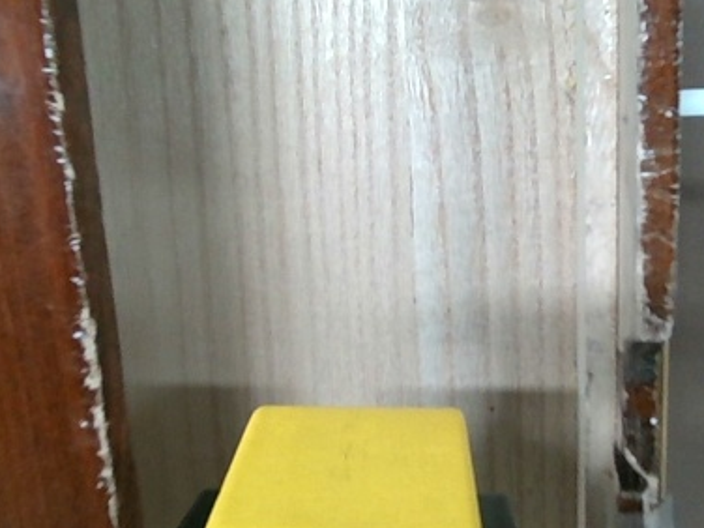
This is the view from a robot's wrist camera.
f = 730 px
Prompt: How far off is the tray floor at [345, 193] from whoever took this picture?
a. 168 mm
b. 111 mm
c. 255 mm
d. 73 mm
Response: c

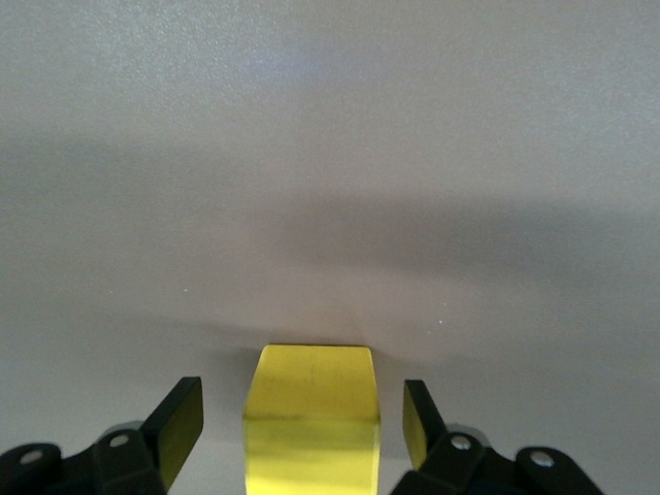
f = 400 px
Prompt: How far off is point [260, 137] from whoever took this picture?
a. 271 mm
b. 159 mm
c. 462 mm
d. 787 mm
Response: b

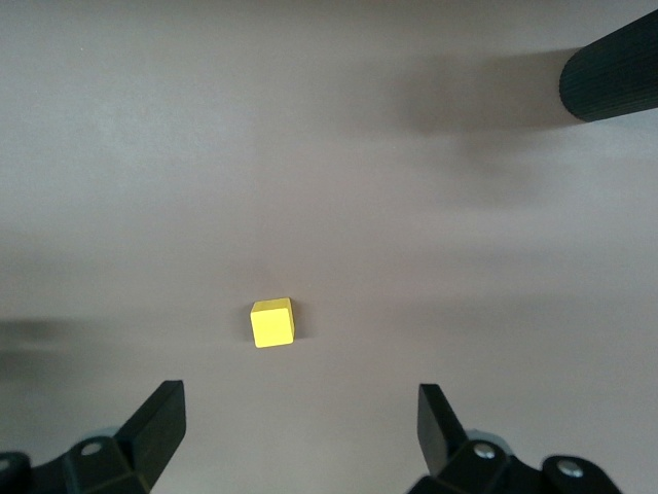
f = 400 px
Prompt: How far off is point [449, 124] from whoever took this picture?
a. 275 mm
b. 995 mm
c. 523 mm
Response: c

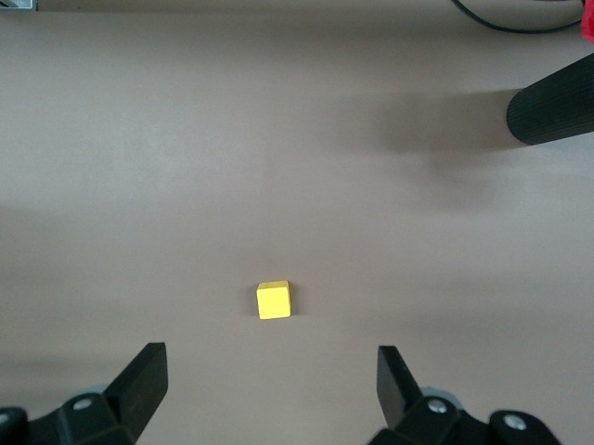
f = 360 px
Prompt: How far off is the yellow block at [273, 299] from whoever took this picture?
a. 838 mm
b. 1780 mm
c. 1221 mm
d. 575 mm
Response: d

